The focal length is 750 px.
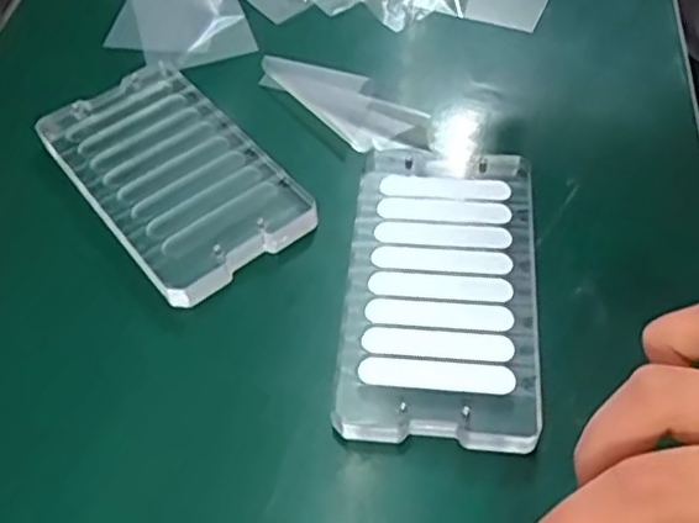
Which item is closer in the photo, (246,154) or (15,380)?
(15,380)

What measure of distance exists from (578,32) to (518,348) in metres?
0.191

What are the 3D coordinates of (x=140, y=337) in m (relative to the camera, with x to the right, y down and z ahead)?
(-0.080, 0.029, 0.283)

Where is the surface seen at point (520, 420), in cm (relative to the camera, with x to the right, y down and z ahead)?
(5.6, 5.2, 24.2)

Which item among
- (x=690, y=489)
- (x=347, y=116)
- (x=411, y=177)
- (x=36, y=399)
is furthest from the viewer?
(x=347, y=116)

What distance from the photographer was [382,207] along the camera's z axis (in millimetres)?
294

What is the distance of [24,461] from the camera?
26.1 cm

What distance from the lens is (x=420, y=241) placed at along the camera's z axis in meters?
0.284

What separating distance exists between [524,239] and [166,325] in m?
0.140

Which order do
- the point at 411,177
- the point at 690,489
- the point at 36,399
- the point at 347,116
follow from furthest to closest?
the point at 347,116 → the point at 411,177 → the point at 36,399 → the point at 690,489

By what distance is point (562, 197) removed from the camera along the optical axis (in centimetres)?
30.8

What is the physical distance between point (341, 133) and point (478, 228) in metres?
0.083

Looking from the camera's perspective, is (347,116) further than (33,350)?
Yes

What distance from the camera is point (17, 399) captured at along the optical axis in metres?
0.274

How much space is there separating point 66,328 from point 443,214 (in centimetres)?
15.3

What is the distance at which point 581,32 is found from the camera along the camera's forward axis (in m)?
0.368

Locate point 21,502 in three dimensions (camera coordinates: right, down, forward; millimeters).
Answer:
(-111, 82, 253)

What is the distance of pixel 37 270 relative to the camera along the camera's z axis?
0.301 m

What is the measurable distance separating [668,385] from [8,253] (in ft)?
0.832

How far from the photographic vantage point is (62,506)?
25.2 cm

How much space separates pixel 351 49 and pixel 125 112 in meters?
0.115

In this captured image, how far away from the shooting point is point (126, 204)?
303mm

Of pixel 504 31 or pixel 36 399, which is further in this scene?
pixel 504 31
